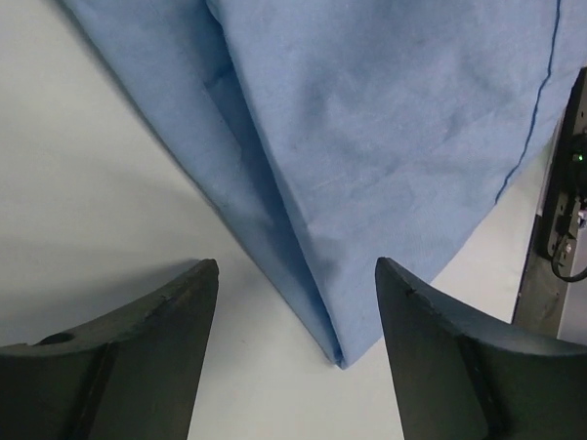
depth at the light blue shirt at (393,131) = 0.18 m
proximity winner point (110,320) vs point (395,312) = Point (110,320)
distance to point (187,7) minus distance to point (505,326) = 0.05 m
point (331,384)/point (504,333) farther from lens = Point (331,384)
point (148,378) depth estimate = 0.08 m
